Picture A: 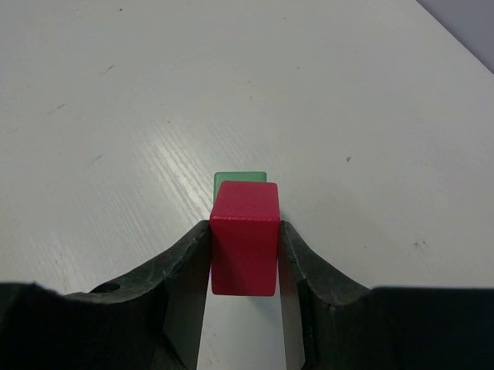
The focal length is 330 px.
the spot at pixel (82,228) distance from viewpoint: 26 cm
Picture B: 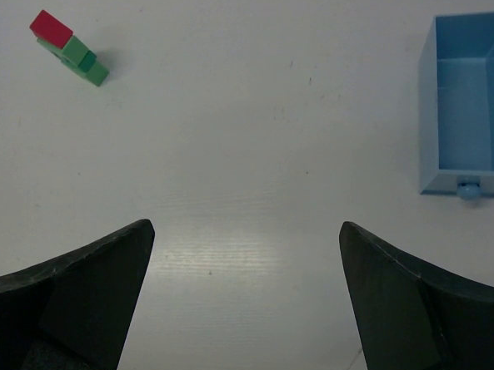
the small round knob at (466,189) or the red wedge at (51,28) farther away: the red wedge
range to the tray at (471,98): 34 cm
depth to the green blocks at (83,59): 46 cm
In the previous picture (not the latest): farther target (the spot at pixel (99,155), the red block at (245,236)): the spot at pixel (99,155)
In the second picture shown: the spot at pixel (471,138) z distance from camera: 33 cm
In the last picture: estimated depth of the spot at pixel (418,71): 38 cm
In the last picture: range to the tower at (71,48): 44 cm
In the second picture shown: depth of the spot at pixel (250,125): 42 cm
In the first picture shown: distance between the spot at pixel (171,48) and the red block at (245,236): 23 cm
